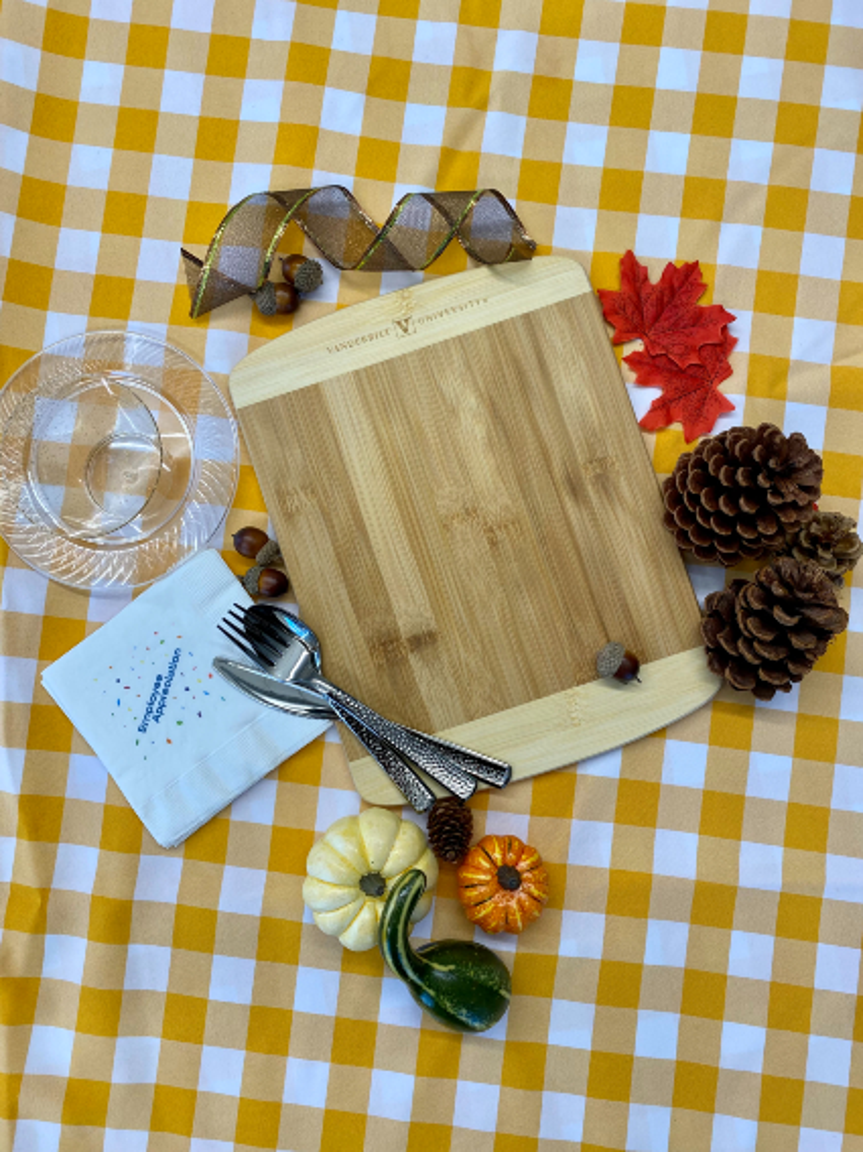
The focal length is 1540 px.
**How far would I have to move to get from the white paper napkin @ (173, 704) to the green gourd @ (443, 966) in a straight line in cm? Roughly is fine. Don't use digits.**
twenty-two centimetres

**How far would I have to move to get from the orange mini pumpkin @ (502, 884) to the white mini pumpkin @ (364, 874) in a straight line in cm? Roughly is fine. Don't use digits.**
eight centimetres

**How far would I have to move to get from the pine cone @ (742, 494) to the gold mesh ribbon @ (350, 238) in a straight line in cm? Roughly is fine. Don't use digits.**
twenty-seven centimetres

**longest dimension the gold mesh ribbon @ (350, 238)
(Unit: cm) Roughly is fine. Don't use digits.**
twenty centimetres

